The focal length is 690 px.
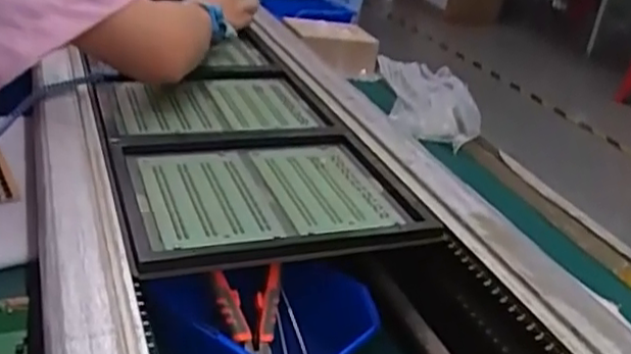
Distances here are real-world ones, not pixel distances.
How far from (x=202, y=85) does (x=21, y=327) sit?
306 mm

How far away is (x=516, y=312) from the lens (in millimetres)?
443

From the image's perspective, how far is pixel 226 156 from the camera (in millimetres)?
587

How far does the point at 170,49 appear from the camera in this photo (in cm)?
82.9

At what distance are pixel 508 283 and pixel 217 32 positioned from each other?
50.6 cm

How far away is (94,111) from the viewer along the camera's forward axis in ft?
1.946

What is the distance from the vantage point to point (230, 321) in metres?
0.498

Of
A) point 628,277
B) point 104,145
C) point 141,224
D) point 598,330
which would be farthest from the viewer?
point 628,277

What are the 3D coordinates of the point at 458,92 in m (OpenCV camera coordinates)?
(0.184, -0.109, 0.875)

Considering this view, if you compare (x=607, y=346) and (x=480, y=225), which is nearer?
(x=607, y=346)

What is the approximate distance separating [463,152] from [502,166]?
6.6 centimetres

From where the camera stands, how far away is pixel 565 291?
0.448 meters

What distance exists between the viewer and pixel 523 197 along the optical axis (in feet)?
2.455

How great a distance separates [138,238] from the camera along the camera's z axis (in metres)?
0.452

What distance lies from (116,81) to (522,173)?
441mm

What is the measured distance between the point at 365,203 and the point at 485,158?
29.2cm

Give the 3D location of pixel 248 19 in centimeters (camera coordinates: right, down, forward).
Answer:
(-9.2, -21.6, 94.1)

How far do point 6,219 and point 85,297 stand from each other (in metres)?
0.295

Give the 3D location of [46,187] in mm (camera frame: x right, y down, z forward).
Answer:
(-186, 7, 480)

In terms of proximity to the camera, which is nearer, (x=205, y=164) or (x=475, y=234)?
(x=475, y=234)

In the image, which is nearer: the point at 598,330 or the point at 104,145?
the point at 598,330

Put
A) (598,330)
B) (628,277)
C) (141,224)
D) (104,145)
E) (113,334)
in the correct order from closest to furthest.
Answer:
1. (113,334)
2. (598,330)
3. (141,224)
4. (104,145)
5. (628,277)

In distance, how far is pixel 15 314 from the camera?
51.7 centimetres
